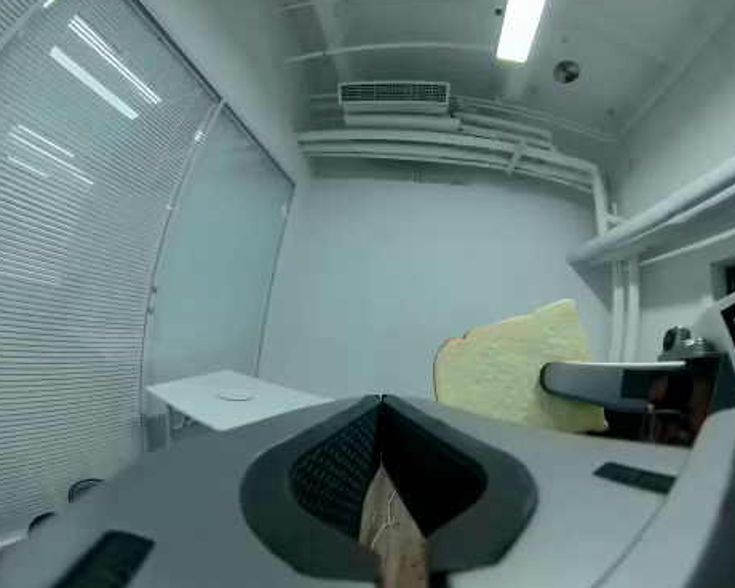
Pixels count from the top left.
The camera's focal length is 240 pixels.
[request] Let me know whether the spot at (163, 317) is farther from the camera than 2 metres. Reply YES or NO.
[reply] NO
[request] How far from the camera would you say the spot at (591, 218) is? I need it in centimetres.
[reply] Approximately 176.9 centimetres
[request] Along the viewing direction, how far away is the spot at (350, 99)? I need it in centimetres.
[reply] Approximately 152.7 centimetres
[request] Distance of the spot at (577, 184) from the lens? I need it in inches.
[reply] Approximately 62.9 inches
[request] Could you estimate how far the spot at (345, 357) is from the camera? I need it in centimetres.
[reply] Approximately 197.2 centimetres
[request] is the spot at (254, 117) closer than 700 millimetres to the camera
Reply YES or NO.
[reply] NO
